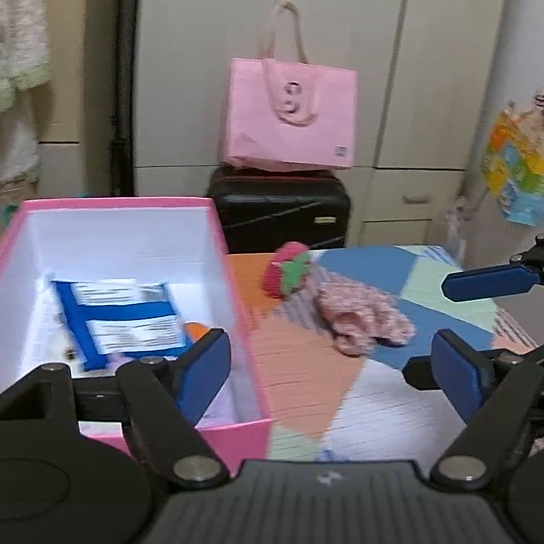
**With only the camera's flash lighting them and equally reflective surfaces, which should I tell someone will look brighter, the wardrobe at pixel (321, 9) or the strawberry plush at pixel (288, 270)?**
The strawberry plush

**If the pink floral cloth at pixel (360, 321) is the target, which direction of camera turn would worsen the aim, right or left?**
Left

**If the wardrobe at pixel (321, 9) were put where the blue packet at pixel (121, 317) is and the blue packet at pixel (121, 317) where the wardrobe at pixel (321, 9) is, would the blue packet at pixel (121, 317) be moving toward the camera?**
No

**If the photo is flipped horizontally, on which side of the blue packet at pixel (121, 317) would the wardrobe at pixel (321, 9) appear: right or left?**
Left

